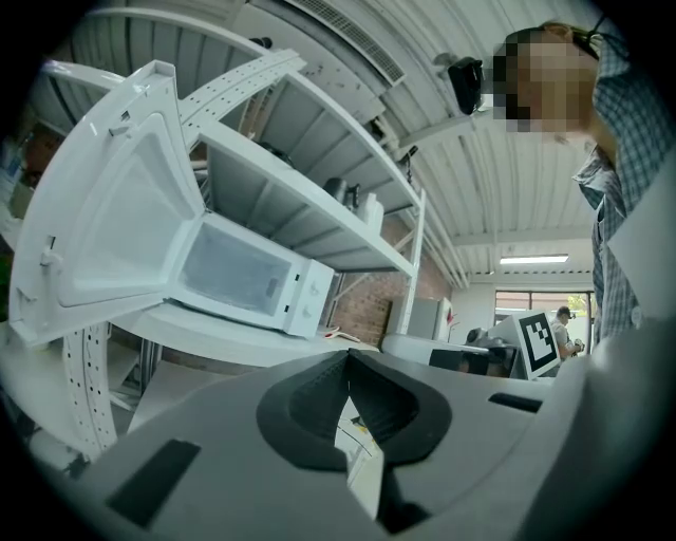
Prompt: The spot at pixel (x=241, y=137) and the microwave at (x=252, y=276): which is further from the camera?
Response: microwave at (x=252, y=276)

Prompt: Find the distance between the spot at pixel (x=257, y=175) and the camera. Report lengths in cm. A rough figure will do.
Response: 39

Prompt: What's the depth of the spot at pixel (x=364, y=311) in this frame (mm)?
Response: 1537

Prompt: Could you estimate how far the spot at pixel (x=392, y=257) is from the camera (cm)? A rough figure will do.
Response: 67

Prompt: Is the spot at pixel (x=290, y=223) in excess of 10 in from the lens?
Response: yes

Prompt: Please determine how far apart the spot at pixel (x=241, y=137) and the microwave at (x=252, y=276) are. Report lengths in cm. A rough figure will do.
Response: 53

